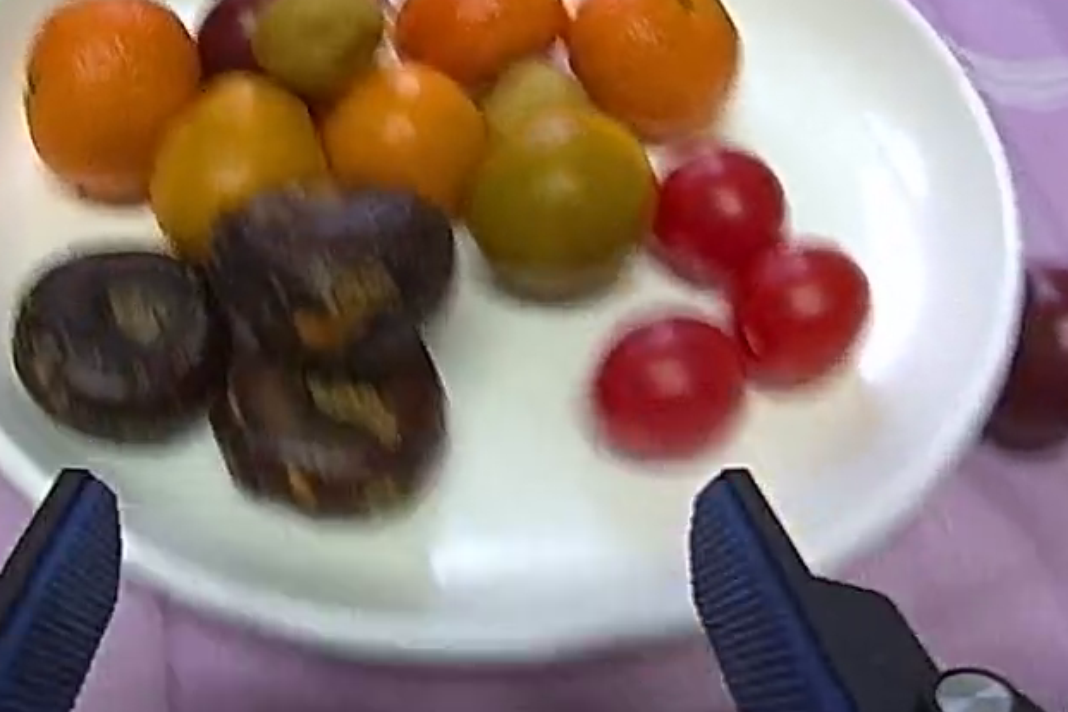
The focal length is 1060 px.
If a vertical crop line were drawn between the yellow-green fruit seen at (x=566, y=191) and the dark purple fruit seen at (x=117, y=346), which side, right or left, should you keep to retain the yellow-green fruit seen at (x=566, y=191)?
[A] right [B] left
A
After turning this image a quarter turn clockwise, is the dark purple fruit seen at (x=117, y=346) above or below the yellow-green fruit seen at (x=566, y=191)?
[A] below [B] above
B
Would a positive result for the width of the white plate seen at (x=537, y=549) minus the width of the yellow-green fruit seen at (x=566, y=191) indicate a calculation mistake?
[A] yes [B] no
B
